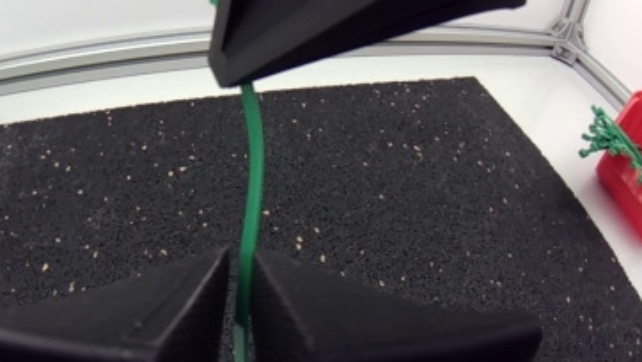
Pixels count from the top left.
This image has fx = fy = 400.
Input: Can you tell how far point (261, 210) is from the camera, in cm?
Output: 31.2 cm
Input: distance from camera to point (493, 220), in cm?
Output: 34.6 cm
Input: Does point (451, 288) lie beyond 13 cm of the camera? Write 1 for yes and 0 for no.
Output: 1
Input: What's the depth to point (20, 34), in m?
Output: 0.368 m
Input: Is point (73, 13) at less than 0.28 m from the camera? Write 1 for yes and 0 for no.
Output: 0
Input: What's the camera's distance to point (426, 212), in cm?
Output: 34.0 cm
